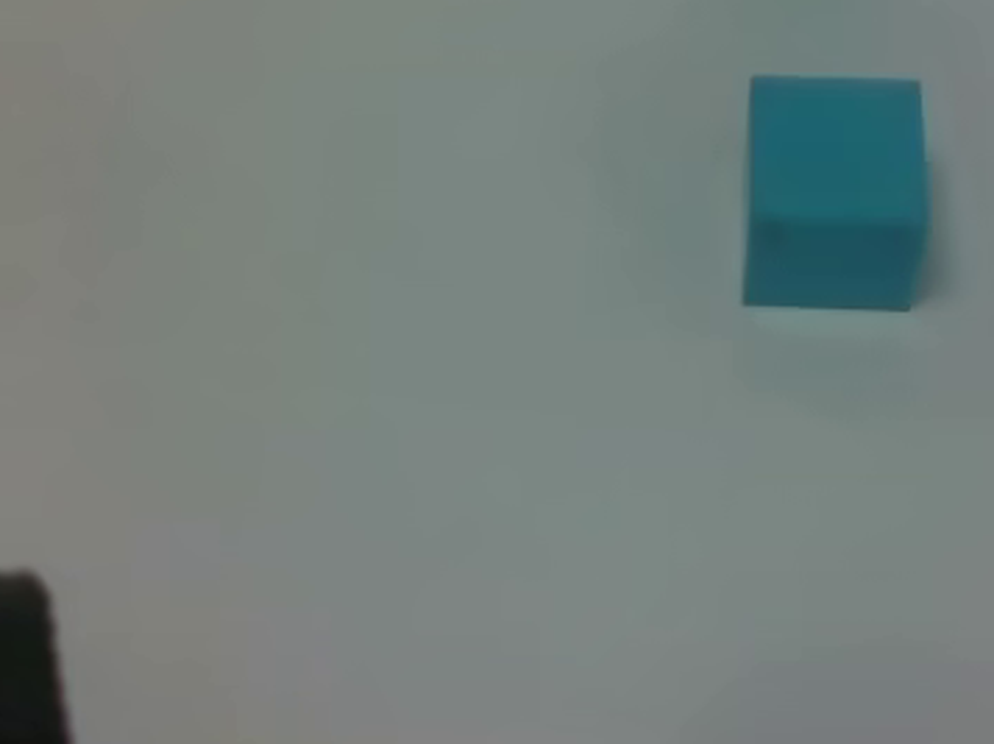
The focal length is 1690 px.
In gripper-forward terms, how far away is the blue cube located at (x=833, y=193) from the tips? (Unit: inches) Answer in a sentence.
In the gripper's forward direction, the gap from the tips to the blue cube located at (x=833, y=193) measures 9.8 in.

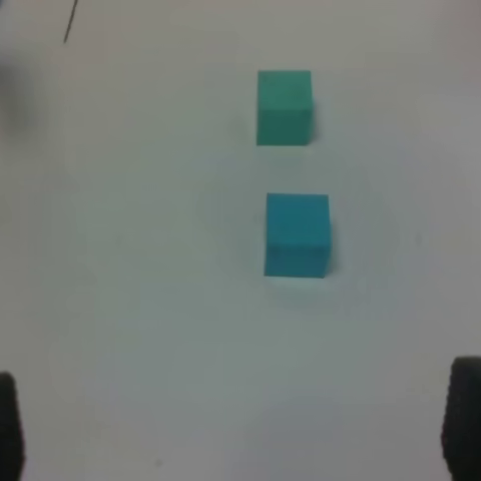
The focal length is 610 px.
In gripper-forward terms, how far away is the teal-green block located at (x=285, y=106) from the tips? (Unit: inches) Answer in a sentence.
In the gripper's forward direction, the gap from the tips to the teal-green block located at (x=285, y=106) measures 13.6 in.

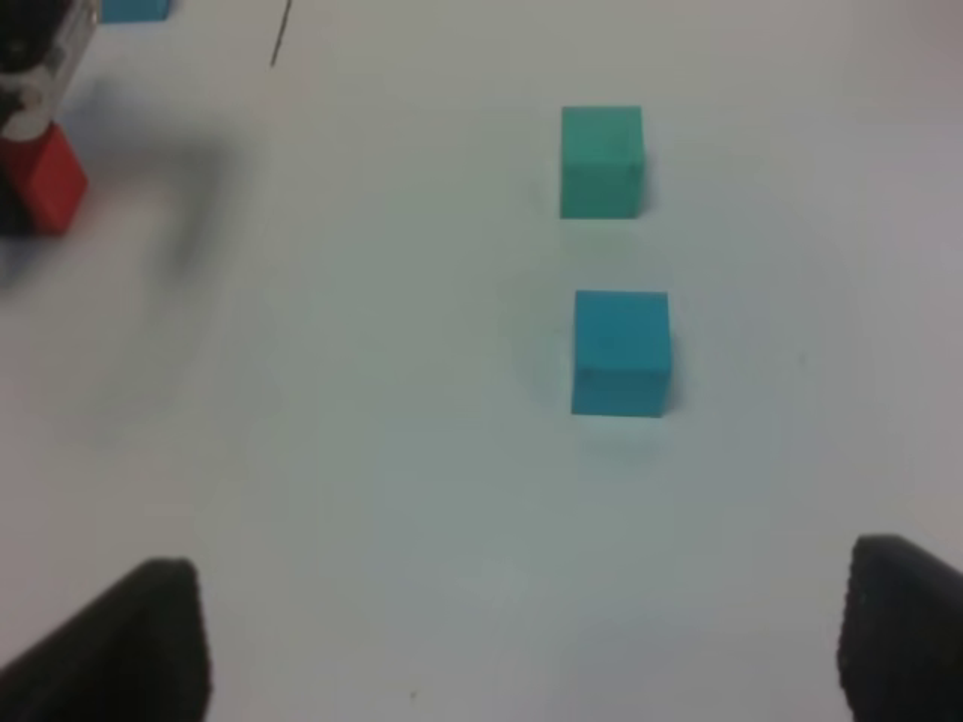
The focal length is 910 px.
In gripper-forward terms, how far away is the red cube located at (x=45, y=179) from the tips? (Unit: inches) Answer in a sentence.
In the gripper's forward direction, the gap from the tips to the red cube located at (x=45, y=179) measures 14.6 in.

